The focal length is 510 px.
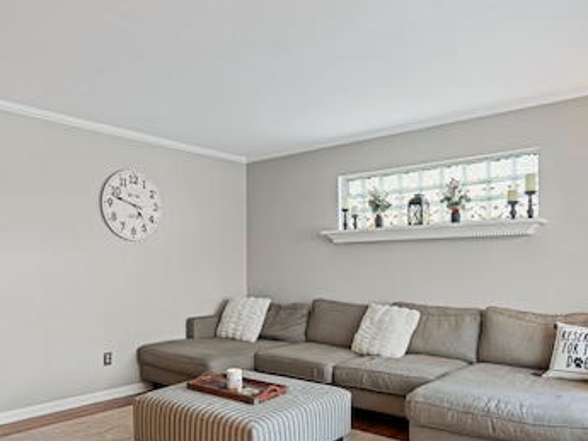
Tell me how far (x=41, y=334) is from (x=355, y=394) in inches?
98.2

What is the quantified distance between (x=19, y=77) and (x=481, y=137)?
137 inches

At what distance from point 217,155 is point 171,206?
2.79 ft

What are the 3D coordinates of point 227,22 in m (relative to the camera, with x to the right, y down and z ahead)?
(-0.35, -0.99, 2.65)

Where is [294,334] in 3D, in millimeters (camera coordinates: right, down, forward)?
(-10, 1110, 4841)

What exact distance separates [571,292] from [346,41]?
249 cm

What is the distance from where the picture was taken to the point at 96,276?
4.28m

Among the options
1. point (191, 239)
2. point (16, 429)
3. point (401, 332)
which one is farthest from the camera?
point (191, 239)

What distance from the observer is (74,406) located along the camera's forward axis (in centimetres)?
399

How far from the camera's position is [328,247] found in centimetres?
517

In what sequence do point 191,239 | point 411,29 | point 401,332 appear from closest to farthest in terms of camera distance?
1. point 411,29
2. point 401,332
3. point 191,239

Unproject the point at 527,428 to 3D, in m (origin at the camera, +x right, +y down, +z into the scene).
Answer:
(1.19, 1.08, 2.63)

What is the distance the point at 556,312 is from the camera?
3.91 metres

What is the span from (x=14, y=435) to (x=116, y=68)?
2.57m

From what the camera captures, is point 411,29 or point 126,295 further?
point 126,295

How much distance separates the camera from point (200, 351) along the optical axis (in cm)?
428

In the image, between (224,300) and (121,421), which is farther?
(224,300)

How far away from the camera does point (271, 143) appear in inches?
205

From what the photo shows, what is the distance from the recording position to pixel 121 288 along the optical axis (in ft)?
14.7

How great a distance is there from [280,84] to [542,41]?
61.2 inches

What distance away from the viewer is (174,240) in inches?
198

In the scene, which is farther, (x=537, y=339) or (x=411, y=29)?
(x=537, y=339)

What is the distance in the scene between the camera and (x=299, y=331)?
4.86m
